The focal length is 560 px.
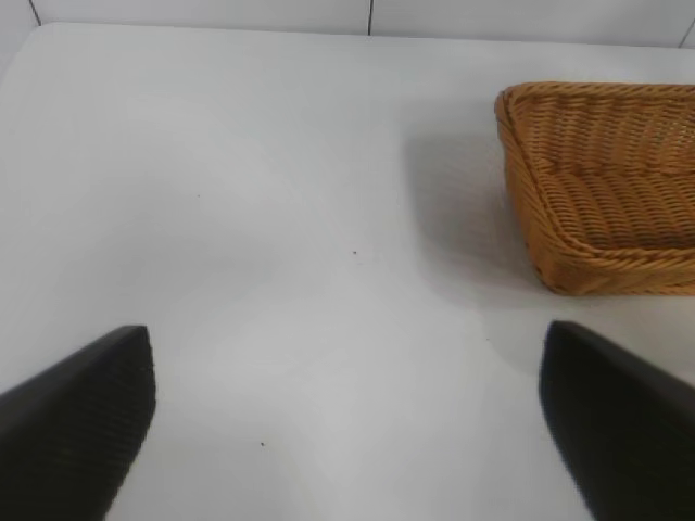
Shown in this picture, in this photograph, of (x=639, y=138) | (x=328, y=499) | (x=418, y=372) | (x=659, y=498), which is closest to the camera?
(x=659, y=498)

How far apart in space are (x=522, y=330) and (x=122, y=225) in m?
0.327

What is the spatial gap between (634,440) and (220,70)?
591 millimetres

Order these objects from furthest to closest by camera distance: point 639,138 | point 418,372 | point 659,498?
point 639,138, point 418,372, point 659,498

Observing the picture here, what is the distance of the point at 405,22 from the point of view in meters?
0.673

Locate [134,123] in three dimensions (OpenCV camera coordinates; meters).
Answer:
(-0.211, -0.118, 0.539)

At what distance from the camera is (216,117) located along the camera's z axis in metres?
0.555

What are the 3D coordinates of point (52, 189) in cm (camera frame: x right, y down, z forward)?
(-25.5, -4.8, 47.7)

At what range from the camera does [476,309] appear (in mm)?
430

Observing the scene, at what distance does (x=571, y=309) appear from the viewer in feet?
1.431

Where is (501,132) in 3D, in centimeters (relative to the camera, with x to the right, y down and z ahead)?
(12.3, -9.5, 47.2)

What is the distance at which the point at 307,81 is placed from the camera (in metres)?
0.604

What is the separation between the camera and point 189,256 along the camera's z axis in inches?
17.42

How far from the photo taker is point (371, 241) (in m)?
0.468

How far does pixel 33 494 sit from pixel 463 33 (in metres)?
0.700

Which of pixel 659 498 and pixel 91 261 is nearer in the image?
pixel 659 498

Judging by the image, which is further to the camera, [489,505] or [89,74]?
[89,74]

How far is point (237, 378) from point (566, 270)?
241mm

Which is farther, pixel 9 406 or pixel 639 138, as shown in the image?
pixel 639 138

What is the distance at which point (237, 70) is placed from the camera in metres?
0.608

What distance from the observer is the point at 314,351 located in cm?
39.5

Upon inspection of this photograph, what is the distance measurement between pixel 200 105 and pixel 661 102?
433 mm

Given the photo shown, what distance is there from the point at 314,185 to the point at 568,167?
0.242m
